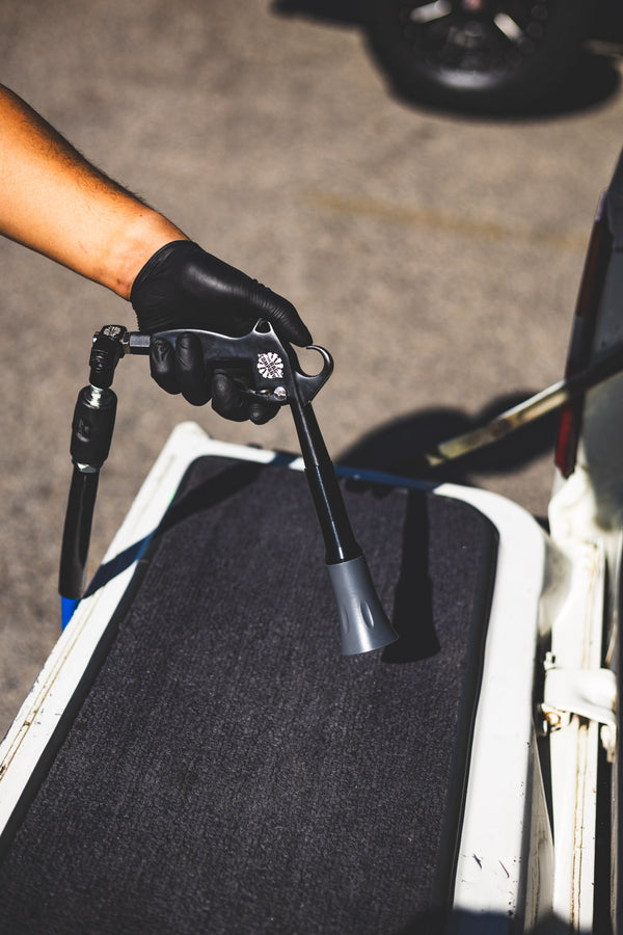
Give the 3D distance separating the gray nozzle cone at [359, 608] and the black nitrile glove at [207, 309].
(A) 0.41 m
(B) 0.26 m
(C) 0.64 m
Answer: B
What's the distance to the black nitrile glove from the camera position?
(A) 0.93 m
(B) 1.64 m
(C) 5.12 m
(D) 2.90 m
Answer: A
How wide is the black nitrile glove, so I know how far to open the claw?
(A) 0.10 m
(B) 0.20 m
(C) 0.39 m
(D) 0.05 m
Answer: A
